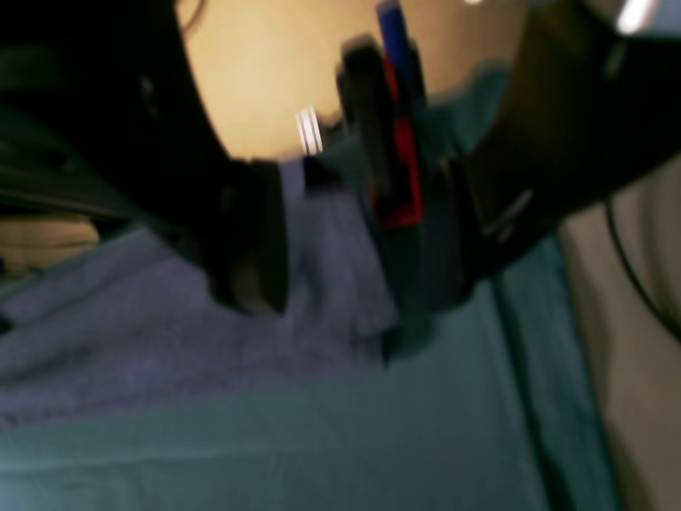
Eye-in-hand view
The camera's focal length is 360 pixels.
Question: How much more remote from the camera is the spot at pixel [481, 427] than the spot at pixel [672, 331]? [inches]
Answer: 1.1 inches

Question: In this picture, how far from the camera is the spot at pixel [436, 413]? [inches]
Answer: 7.9 inches

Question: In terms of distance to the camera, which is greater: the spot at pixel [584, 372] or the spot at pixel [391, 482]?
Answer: The spot at pixel [391, 482]

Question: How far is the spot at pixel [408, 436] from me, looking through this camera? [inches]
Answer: 8.1 inches

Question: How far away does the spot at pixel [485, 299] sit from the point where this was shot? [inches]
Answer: 7.7 inches

